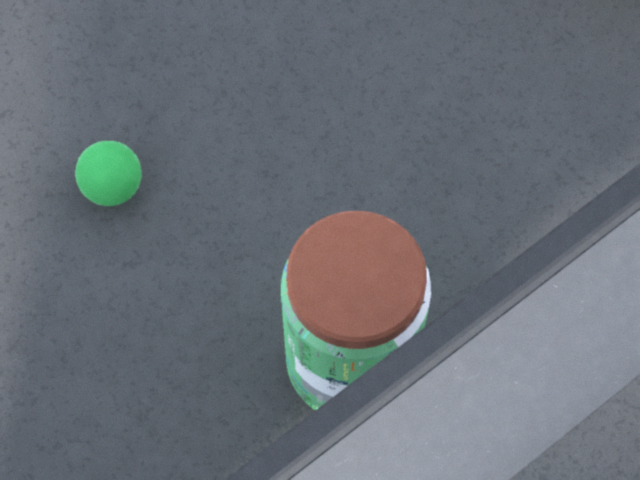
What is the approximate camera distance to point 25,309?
88.2cm

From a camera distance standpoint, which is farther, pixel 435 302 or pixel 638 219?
pixel 435 302

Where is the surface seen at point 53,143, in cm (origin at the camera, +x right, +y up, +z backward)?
(-16.8, 6.1, -92.5)

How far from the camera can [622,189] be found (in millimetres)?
392

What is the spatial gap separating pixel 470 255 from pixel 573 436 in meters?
0.126

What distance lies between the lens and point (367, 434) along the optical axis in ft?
1.284

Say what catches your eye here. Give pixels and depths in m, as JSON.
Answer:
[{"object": "jar", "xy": [349, 300], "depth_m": 0.734}]

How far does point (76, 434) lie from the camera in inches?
33.56

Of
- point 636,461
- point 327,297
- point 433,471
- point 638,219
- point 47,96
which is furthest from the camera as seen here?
point 47,96

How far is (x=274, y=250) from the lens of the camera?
897 millimetres

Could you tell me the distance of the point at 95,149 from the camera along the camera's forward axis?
88.2cm

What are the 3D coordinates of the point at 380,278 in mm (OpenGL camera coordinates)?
(30, -19, -738)

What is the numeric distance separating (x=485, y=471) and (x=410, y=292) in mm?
144

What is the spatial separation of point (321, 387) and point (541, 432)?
19.3 centimetres

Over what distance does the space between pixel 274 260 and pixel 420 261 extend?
0.171m

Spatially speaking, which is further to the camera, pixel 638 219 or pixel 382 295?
pixel 382 295

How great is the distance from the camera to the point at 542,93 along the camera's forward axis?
0.938 metres

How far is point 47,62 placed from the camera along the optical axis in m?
0.948
